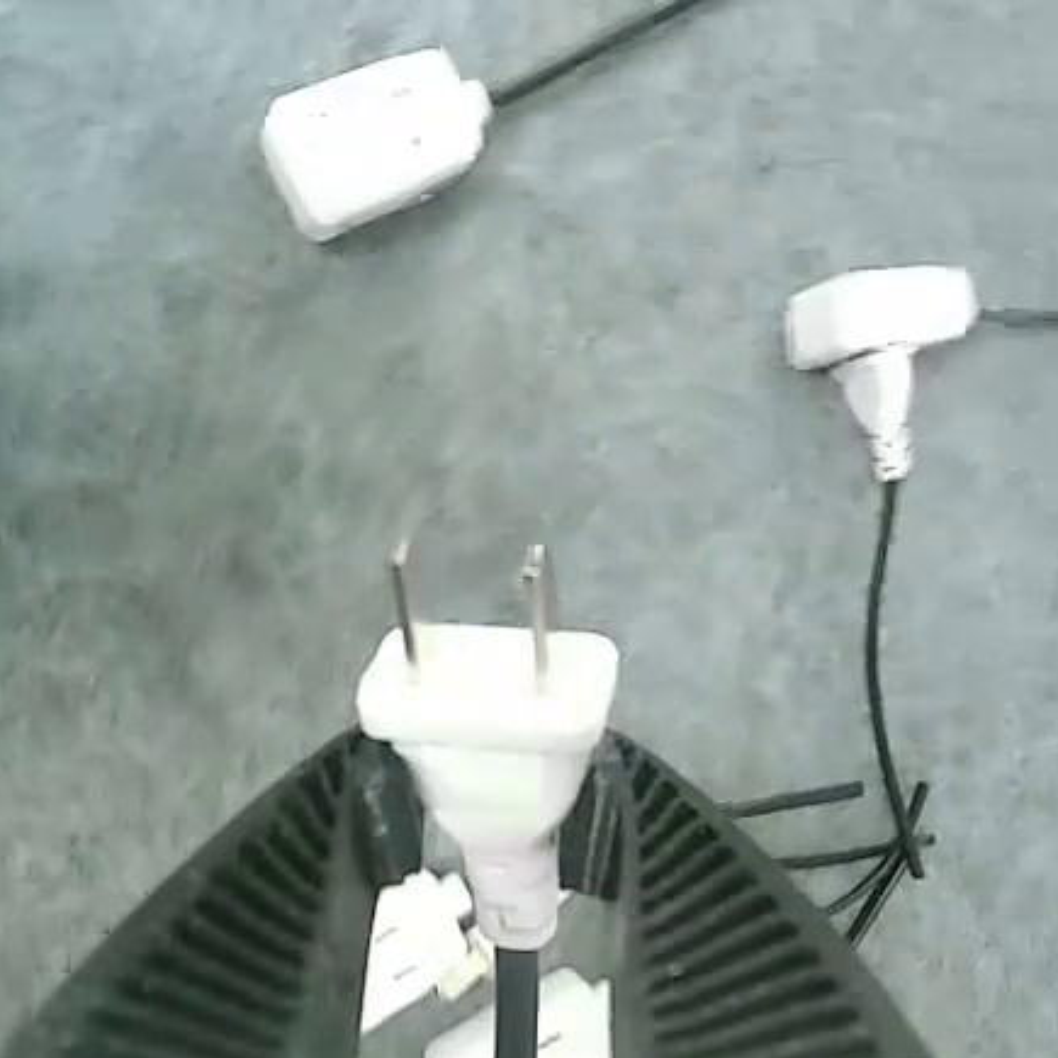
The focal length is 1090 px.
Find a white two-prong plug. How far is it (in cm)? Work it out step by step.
Pixel: (487, 696)
Edges: (360, 708), (587, 764)
Apparent span = √((587 − 360)² + (764 − 708)²) = 234 px
Physical span ≈ 2.4 cm
Depth = focal length × physical span ÷ apparent span = 1090 × 2.4 ÷ 234 = 11.2 cm
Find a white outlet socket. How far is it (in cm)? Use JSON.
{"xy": [366, 139], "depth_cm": 27.2}
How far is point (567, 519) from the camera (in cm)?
31.4
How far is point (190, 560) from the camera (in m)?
0.28
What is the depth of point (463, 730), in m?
0.11
